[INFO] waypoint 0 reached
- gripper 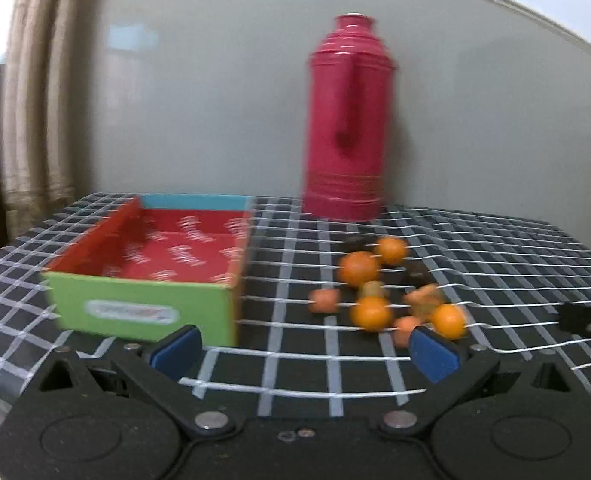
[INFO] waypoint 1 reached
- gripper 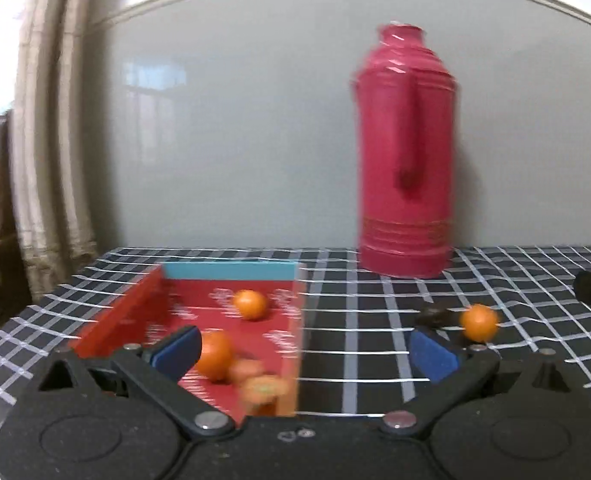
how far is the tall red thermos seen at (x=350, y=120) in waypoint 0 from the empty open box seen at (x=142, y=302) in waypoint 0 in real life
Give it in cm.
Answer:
37.4
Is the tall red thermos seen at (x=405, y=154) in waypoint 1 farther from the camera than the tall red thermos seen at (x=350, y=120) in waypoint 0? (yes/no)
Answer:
no
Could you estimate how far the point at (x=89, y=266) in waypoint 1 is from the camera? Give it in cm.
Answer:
51.2
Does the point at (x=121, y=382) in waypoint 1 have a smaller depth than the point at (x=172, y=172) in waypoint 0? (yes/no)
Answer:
yes
